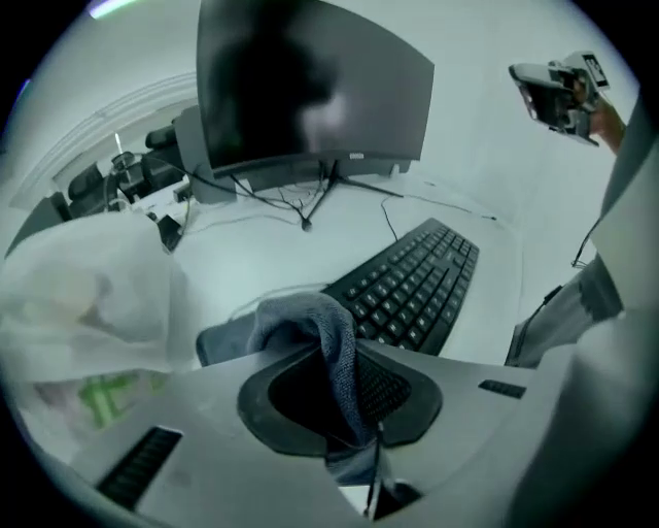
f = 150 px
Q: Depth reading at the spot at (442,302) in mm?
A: 164 mm
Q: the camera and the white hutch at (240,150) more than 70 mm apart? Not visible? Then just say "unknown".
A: unknown
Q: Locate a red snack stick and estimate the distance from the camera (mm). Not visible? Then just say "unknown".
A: unknown
